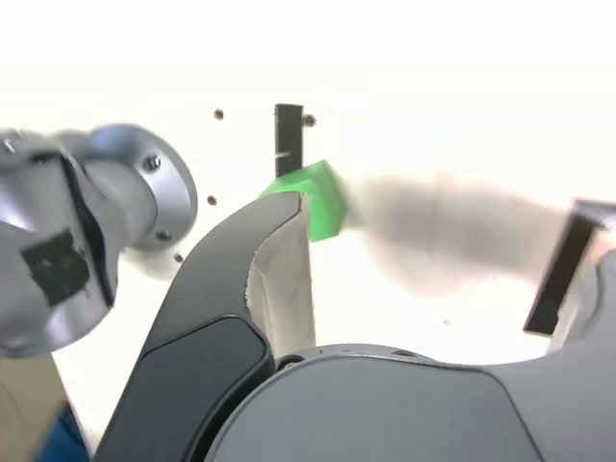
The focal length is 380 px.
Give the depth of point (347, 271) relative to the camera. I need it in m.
0.290 meters.

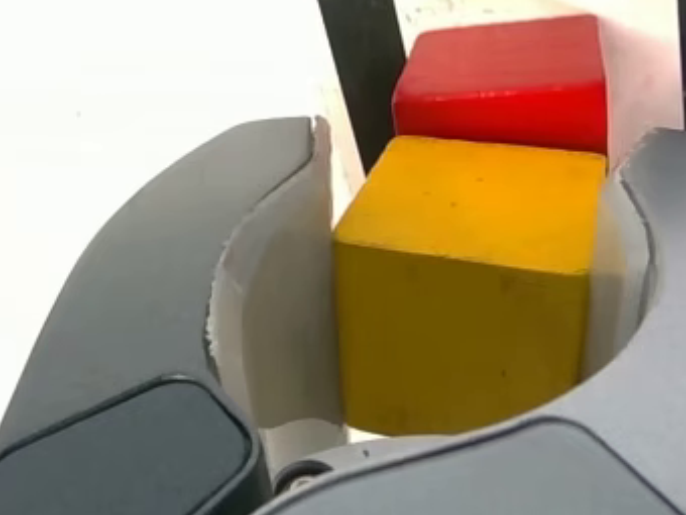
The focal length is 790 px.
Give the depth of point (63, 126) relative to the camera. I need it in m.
0.223 meters.

